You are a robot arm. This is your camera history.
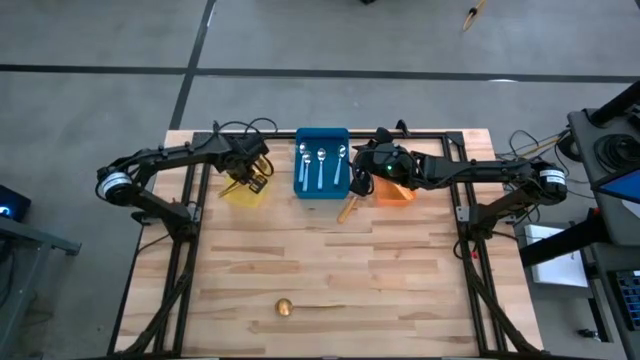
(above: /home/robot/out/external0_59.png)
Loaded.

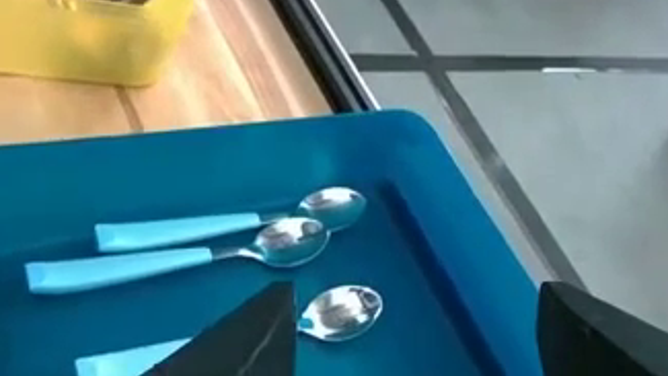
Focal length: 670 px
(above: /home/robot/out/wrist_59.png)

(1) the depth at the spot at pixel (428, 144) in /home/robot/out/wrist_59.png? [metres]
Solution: about 0.39 m
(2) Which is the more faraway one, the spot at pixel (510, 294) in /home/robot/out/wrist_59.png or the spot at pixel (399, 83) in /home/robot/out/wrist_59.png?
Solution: the spot at pixel (399, 83) in /home/robot/out/wrist_59.png
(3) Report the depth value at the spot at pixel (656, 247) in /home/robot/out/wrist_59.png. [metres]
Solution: about 1.89 m
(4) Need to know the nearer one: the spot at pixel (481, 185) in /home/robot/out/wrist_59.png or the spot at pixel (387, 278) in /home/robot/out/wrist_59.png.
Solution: the spot at pixel (387, 278) in /home/robot/out/wrist_59.png
